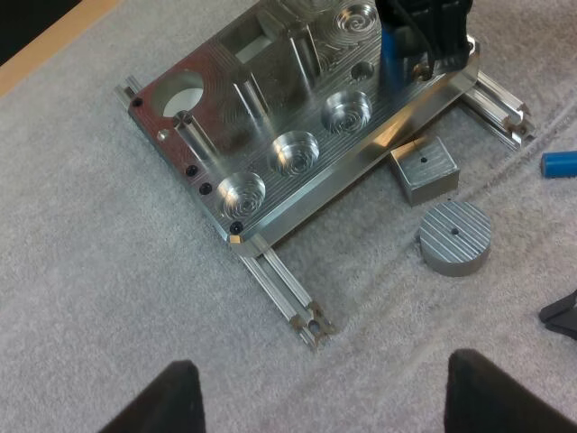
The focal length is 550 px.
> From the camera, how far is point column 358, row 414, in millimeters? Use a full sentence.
Along the camera's viewing axis, point column 358, row 414 is 386 millimeters out.
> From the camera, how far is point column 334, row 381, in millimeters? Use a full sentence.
Along the camera's viewing axis, point column 334, row 381 is 399 millimeters out.
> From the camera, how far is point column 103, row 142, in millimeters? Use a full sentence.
Along the camera's viewing axis, point column 103, row 142 is 546 millimeters out.
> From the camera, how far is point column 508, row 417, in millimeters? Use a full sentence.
Along the camera's viewing axis, point column 508, row 417 is 78 millimeters out.
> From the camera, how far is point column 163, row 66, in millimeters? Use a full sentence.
Along the camera's viewing axis, point column 163, row 66 is 570 millimeters out.
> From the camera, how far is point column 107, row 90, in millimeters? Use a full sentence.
Along the camera's viewing axis, point column 107, row 90 is 575 millimeters out.
